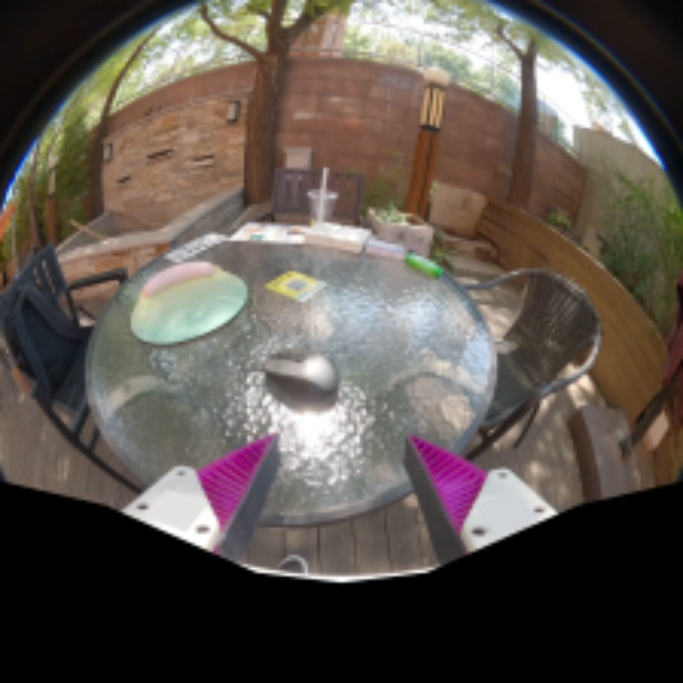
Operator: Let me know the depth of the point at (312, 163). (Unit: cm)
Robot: 286.8 cm.
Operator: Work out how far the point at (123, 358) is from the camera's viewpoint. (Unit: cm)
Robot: 29.8 cm.
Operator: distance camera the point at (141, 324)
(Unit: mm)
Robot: 355 mm.
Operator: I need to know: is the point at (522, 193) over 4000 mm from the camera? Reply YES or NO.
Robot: NO.
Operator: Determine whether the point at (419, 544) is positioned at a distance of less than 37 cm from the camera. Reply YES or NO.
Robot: NO.
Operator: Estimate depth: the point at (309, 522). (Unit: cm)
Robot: 19.1 cm.
